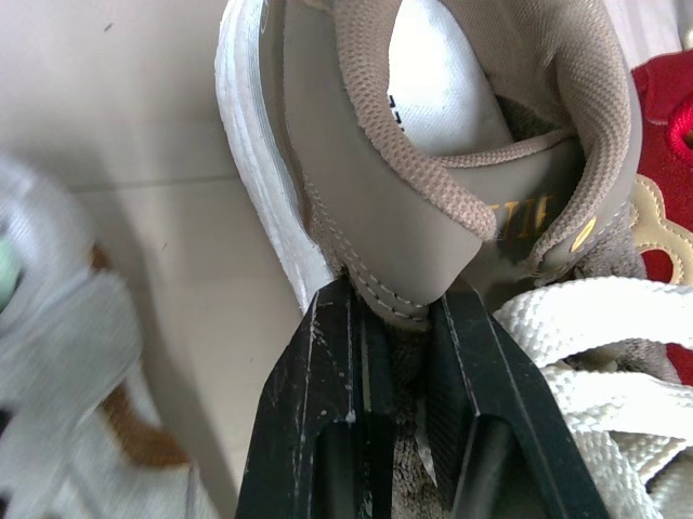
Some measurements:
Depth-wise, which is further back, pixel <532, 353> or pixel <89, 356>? Pixel <89, 356>.
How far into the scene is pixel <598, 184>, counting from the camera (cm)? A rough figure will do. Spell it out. Eight centimetres.
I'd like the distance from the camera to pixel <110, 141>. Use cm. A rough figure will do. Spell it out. Thirteen centimetres.
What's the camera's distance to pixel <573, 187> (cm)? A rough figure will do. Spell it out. Nine centimetres.
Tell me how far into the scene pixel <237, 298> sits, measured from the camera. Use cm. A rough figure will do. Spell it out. Thirteen centimetres.
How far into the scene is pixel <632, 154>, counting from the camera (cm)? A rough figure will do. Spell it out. Eight centimetres.
